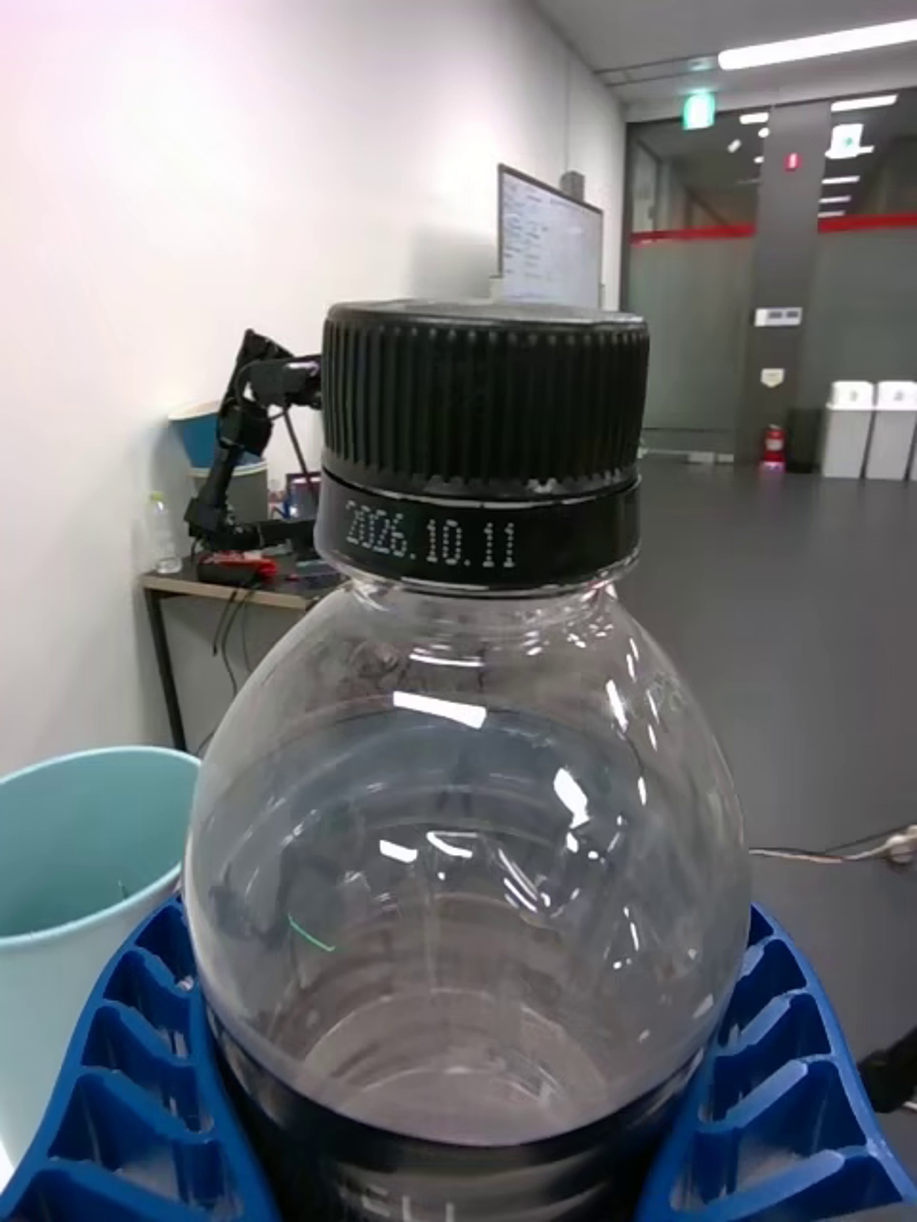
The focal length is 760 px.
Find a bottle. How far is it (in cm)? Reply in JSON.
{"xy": [163, 545], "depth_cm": 188.0}
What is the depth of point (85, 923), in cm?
33.9
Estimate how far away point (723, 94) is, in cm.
548.8
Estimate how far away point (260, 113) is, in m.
2.027
